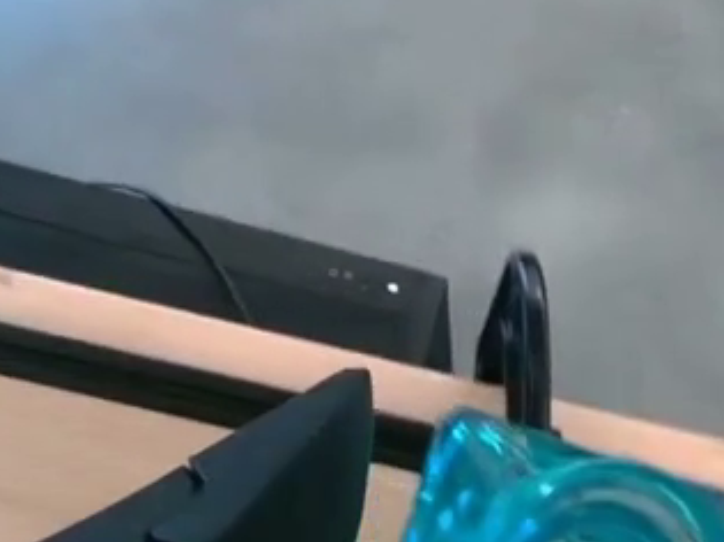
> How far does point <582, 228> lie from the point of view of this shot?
It's roughly 126.1 centimeters from the lens.
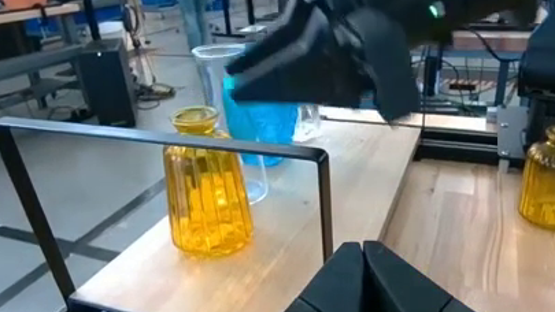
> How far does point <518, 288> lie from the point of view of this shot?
It's roughly 35.2 centimeters from the lens.
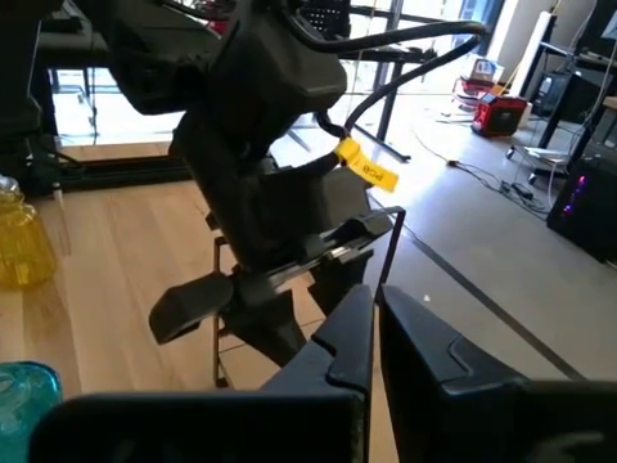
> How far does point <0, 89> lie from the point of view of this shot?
It's roughly 54.0 centimeters from the lens.
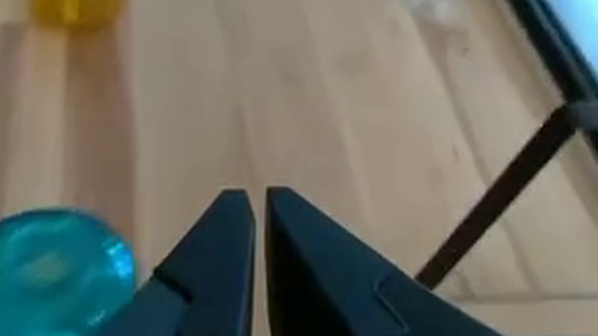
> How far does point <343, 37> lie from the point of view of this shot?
It's roughly 49.6 centimeters from the lens.
